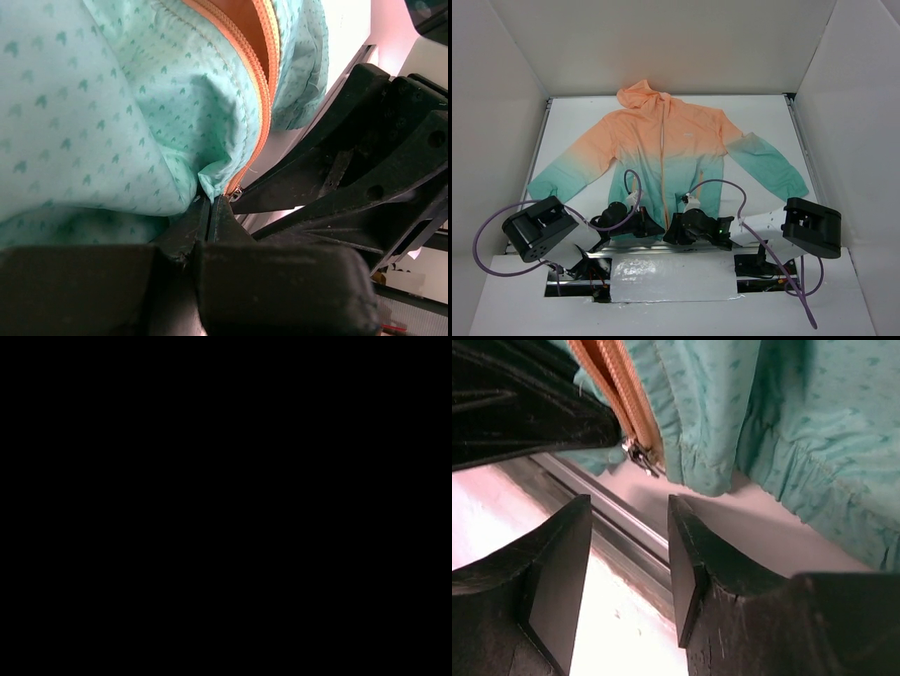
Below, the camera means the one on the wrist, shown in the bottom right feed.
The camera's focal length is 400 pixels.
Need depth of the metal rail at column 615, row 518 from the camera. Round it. 17cm
